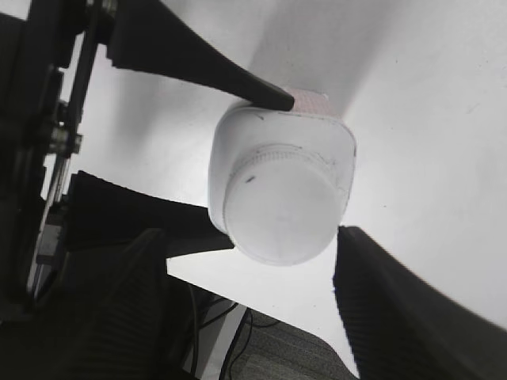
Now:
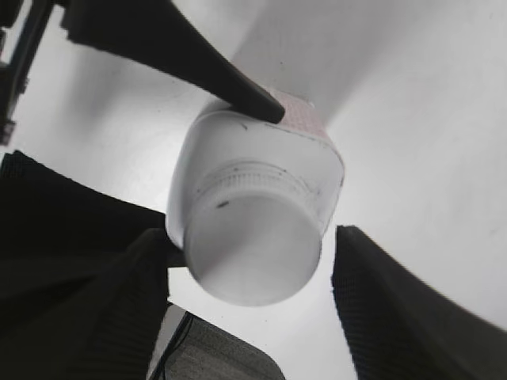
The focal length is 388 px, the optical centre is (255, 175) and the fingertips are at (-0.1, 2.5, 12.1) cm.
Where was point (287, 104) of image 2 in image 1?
[298, 96]
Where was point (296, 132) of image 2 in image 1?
[307, 115]
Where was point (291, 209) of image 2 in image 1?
[308, 175]
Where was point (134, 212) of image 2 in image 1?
[180, 207]
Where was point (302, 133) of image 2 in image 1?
[312, 115]
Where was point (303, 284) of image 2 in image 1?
[329, 242]
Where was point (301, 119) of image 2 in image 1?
[312, 105]
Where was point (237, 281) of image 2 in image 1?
[270, 242]
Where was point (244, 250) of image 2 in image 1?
[273, 215]
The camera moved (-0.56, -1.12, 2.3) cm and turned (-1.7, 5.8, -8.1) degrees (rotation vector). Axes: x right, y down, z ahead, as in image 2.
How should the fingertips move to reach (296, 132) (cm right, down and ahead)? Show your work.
Match in image 1: (307, 115)
Lens distortion: small
Without the rotation = (307, 115) rotated by (1.7, -5.8, 8.1) degrees = (276, 109)
Shift in y = 109 - 132 = -23 px
Pixels from centre = 109 - 175 = -66 px
Depth = (focal length · move down - pixels from centre · move ahead) / shift = (388 · (-1.12) - (-66) · 2.3) / (-23) = (-434.56 - (-151.8)) / (-23) = -282.76 / (-23) = 12.3 cm
Right of the camera = (x - centre x) · depth / focal length = (296 - 255) · 12.3 / 388 = 1.3 cm
Down from the camera = (y - centre y) · depth / focal length = (132 - 175) · 12.3 / 388 = -1.4 cm
Offset = (right, down, depth) - fingertips = (1.3, -1.4, 12.3) - (-0.1, 2.5, 12.1) = (1.4, -3.9, 0.2) cm
Between the fingers? no
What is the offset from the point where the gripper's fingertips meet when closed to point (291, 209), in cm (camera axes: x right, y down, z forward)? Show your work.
Match in image 1: (308, 175)
Lens distortion: small
Without the rotation = (308, 175) rotated by (1.7, -5.8, 8.1) degrees = (269, 168)
Shift in y = 168 - 209 = -41 px
Pixels from centre = 168 - 175 = -7 px
Depth = (focal length · move down - pixels from centre · move ahead) / shift = (388 · (-1.12) - (-7) · 2.3) / (-41) = (-434.56 - (-16.1)) / (-41) = -418.46 / (-41) = 10.2 cm
Right of the camera = (x - centre x) · depth / focal length = (291 - 255) · 10.2 / 388 = 0.9 cm
Down from the camera = (y - centre y) · depth / focal length = (209 - 175) · 10.2 / 388 = 0.9 cm
Offset = (right, down, depth) - fingertips = (0.9, 0.9, 10.2) - (-0.1, 2.5, 12.1) = (1.0, -1.6, -1.9) cm
Between the fingers? no
